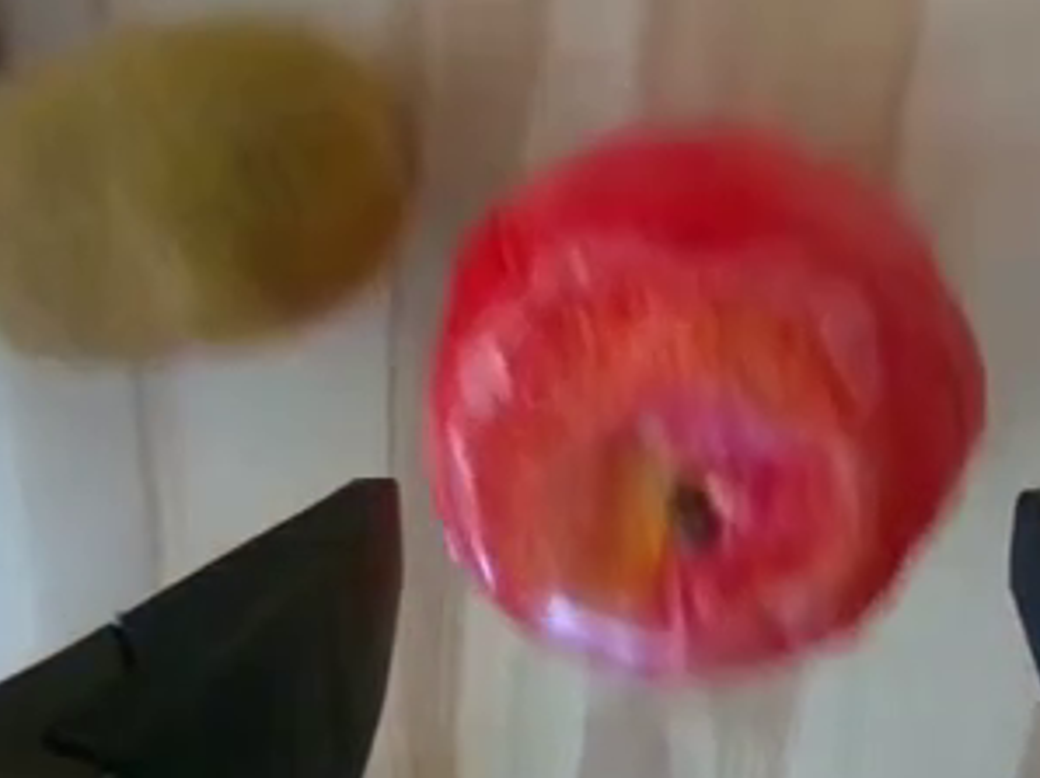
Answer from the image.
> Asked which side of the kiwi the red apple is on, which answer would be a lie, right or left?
left
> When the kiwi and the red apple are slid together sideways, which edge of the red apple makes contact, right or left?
left
